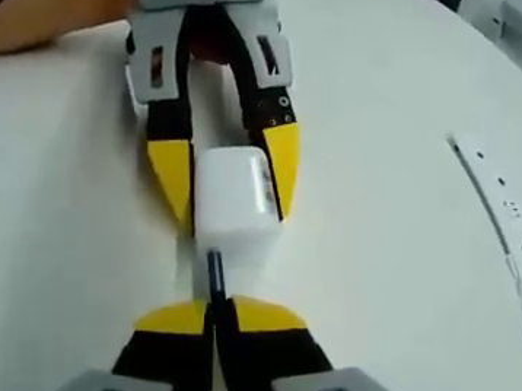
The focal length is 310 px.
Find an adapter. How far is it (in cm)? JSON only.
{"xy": [234, 197], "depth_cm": 13.6}
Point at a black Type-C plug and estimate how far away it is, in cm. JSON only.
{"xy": [213, 270], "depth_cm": 13.0}
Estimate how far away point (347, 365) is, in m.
0.115
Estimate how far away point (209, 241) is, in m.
0.131
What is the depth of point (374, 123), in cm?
23.6
